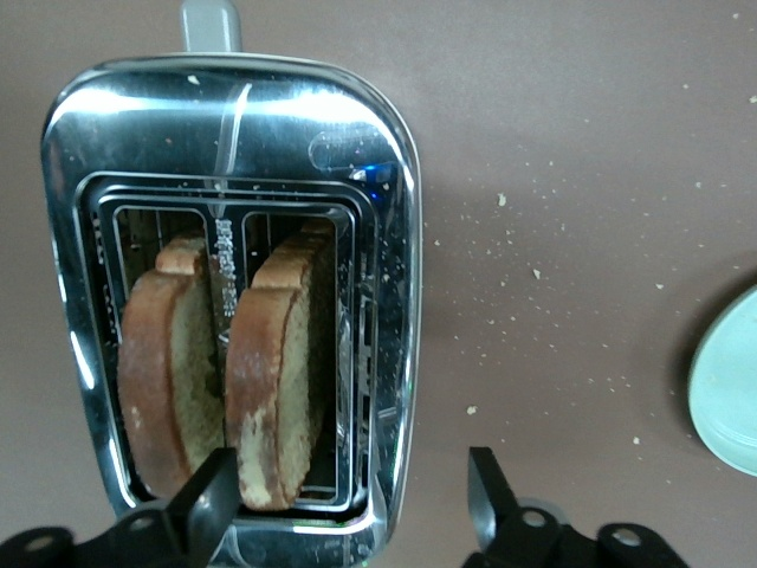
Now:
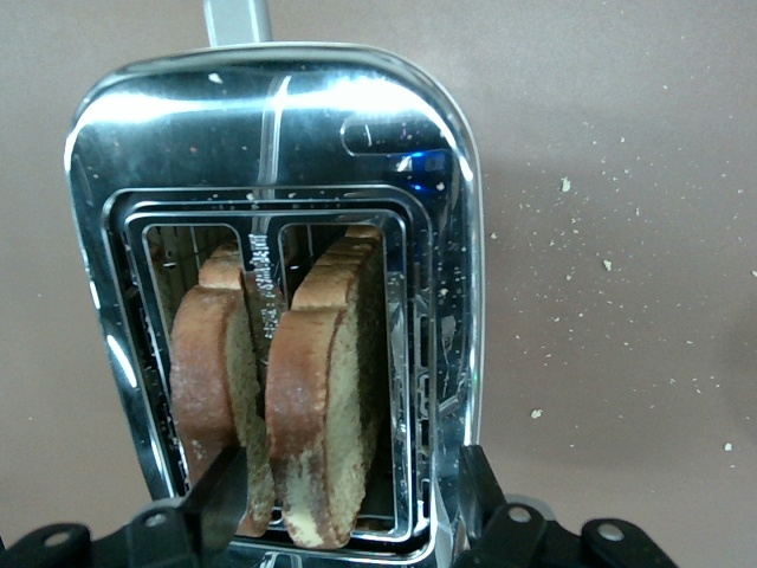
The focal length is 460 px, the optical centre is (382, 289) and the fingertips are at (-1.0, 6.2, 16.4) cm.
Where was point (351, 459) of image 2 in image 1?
[299, 429]
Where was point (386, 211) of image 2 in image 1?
[338, 205]
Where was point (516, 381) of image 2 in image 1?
[454, 379]
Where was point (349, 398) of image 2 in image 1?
[299, 372]
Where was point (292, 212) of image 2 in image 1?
[256, 202]
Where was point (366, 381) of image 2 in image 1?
[314, 362]
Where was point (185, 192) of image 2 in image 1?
[157, 178]
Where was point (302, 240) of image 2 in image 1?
[261, 232]
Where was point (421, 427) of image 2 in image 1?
[363, 403]
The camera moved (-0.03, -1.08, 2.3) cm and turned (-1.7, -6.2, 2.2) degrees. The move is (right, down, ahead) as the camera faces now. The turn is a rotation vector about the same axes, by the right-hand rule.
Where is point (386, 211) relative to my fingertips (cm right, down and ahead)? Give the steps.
In image 1: (338, 205)
Lens distortion: small
Corrected for the turn = (338, 205) rotated by (1.7, 6.2, -2.2) degrees = (384, 192)
Disparity in y = 192 - 211 = -19 px
Pixels from centre = 192 - 289 = -97 px
Depth = (focal length · move down - pixels from centre · move ahead) / disparity = (460 · (-1.08) - (-97) · 2.3) / (-19) = (-496.8 - (-223.1)) / (-19) = -273.7 / (-19) = 14.4 cm
Right of the camera = (x - centre x) · depth / focal length = (386 - 382) · 14.4 / 460 = 0.1 cm
Down from the camera = (y - centre y) · depth / focal length = (211 - 289) · 14.4 / 460 = -2.4 cm
Offset = (right, down, depth) - fingertips = (0.1, -2.4, 14.4) - (-1.0, 6.2, 16.4) = (1.1, -8.6, -2.0) cm
Between the fingers? no
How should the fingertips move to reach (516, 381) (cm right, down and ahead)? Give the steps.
In image 1: (454, 379)
Lens distortion: small
Corrected for the turn = (454, 379) rotated by (1.7, 6.2, -2.2) degrees = (509, 363)
Disparity in y = 363 - 381 = -18 px
Pixels from centre = 363 - 289 = 74 px
Depth = (focal length · move down - pixels from centre · move ahead) / disparity = (460 · (-1.08) - 74 · 2.3) / (-18) = (-496.8 - 170.2) / (-18) = -667 / (-18) = 37.1 cm
Right of the camera = (x - centre x) · depth / focal length = (516 - 382) · 37.1 / 460 = 10.8 cm
Down from the camera = (y - centre y) · depth / focal length = (381 - 289) · 37.1 / 460 = 7.4 cm
Offset = (right, down, depth) - fingertips = (10.8, 7.4, 37.1) - (-1.0, 6.2, 16.4) = (11.8, 1.2, 20.7) cm
Between the fingers? no
